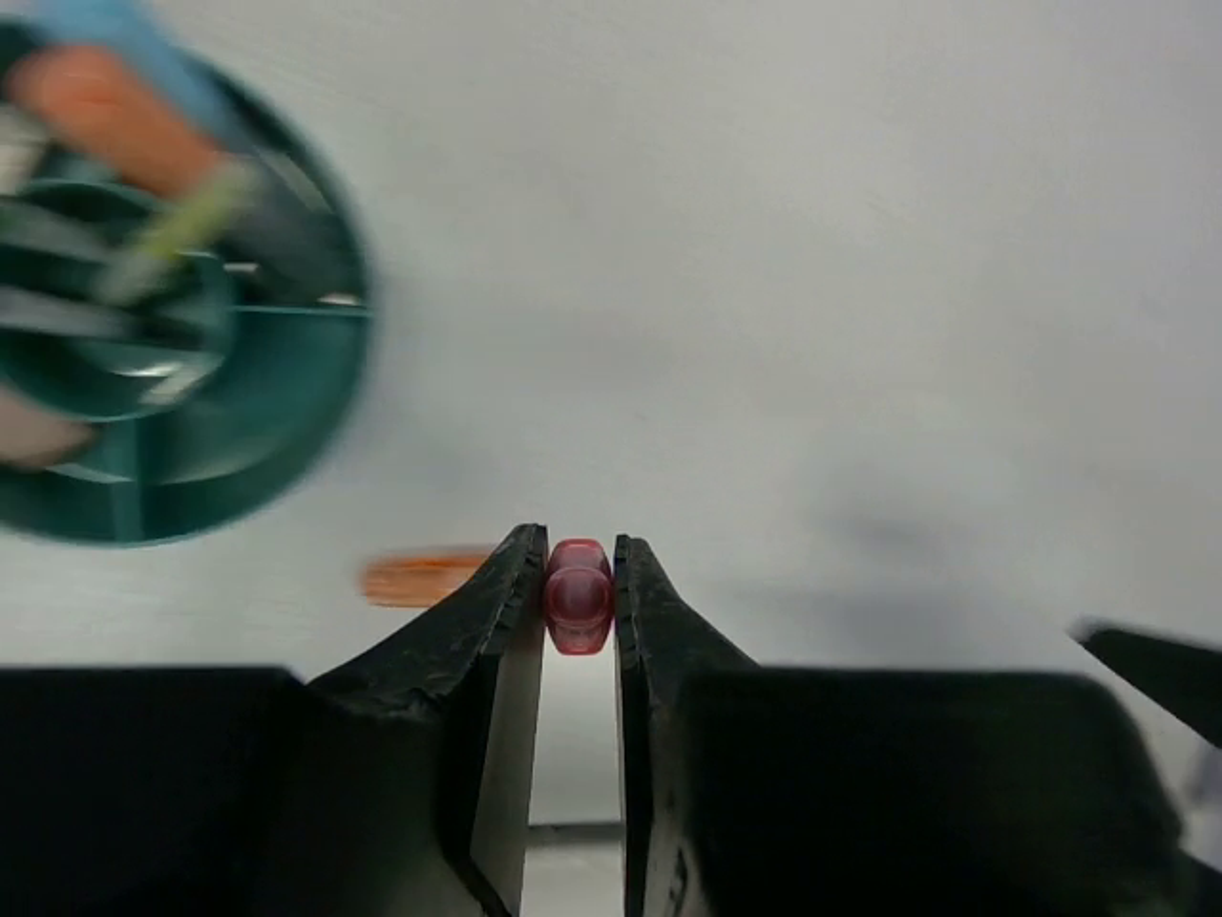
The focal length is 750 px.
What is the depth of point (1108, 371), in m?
0.530
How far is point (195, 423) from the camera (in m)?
0.284
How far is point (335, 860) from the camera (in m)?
0.035
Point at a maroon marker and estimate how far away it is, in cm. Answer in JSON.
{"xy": [587, 574], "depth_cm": 11.6}
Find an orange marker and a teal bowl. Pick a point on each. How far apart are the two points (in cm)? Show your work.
Orange marker: pixel (73, 86), depth ≈ 17.6 cm
Teal bowl: pixel (184, 469), depth ≈ 27.7 cm
Offset across the image ≈ 9.6 cm
Depth offset = 27.7 - 17.6 = 10.1 cm
Straight-line distance = √(offset across the image² + depth offset²) = √(9.6² + 10.1²) = 13.9 cm
